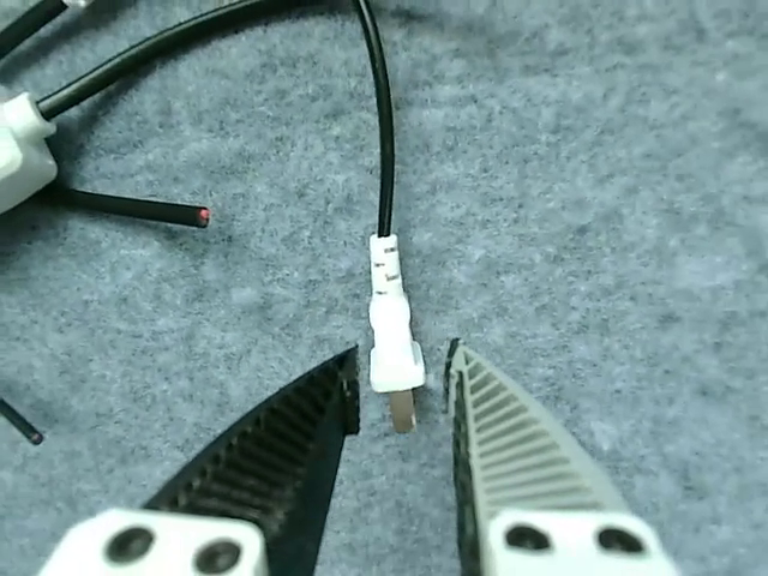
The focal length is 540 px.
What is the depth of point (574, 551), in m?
0.071
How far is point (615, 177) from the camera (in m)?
0.139
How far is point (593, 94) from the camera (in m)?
0.135
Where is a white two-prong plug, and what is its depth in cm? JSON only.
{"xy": [395, 353], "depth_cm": 14.4}
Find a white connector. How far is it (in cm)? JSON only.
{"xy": [18, 144], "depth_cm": 13.7}
